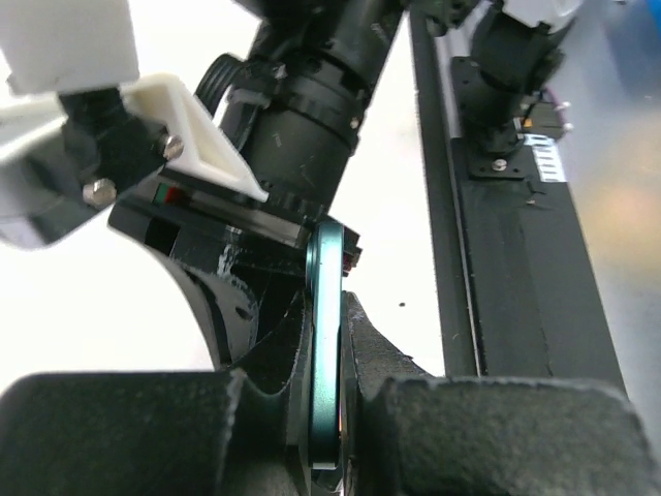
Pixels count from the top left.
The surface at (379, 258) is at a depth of 16.7 inches.
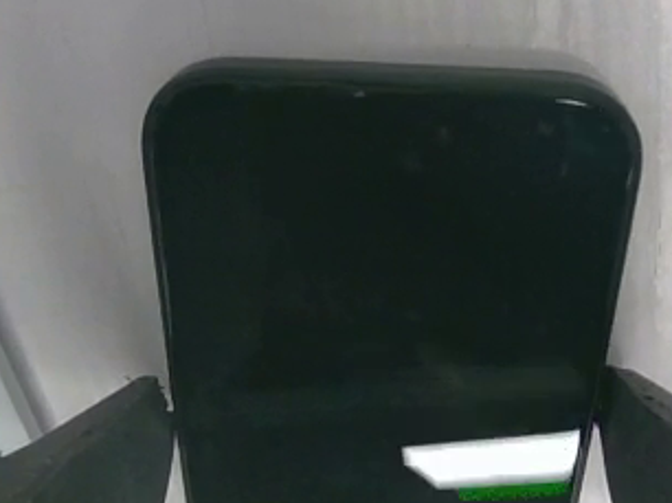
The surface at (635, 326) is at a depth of 5.6 inches.
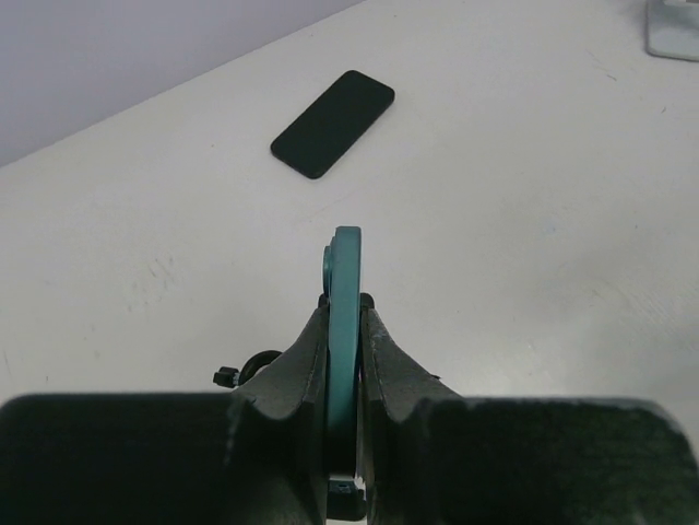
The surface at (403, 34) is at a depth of 21.1 inches.
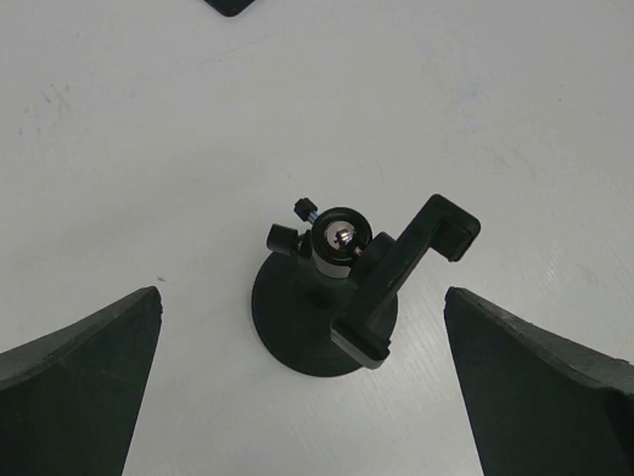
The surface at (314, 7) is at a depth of 18.2 inches.
